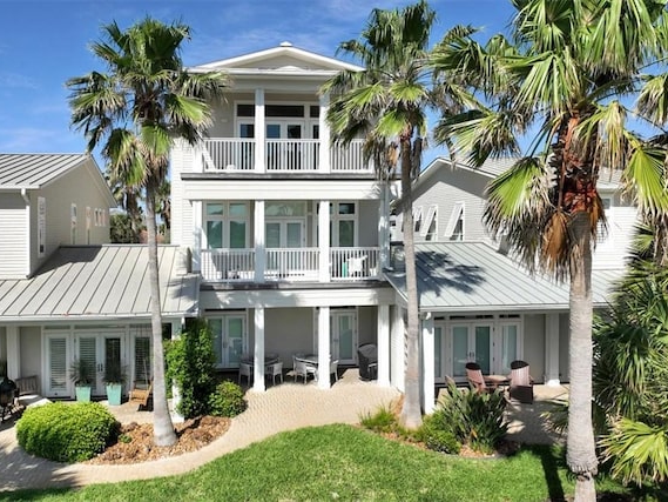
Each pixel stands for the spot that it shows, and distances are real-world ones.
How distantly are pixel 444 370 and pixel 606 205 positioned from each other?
8236 millimetres

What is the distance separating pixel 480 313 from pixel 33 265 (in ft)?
47.3

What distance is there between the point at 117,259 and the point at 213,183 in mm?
4760

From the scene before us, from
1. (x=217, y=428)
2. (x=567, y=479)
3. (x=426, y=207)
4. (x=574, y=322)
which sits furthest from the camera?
(x=426, y=207)

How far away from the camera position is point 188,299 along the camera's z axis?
14676 millimetres

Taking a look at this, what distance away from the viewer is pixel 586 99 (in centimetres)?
747

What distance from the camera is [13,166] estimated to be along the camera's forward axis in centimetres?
1801

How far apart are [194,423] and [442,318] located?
8.60 m

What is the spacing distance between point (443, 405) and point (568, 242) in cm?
663

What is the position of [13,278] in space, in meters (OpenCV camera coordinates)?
(-9.97, 0.84, 15.55)

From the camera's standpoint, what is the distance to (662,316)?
8.46m

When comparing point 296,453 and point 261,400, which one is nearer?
point 296,453

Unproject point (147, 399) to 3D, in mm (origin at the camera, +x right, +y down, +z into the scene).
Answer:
(-5482, 4344, 14753)

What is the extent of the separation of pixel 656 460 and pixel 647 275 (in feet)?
11.7

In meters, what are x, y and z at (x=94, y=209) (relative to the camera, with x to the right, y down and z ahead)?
(-11.31, -1.94, 23.67)

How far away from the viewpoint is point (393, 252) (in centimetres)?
1983

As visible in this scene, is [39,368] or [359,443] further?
[39,368]

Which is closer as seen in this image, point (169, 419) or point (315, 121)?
point (169, 419)

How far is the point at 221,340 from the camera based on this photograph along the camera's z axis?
18.8 metres

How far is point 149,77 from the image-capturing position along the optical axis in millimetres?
11148

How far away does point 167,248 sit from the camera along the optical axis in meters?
19.2

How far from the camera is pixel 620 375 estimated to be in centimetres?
840

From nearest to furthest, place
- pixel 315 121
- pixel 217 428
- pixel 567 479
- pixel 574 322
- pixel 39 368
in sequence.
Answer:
1. pixel 574 322
2. pixel 567 479
3. pixel 217 428
4. pixel 39 368
5. pixel 315 121
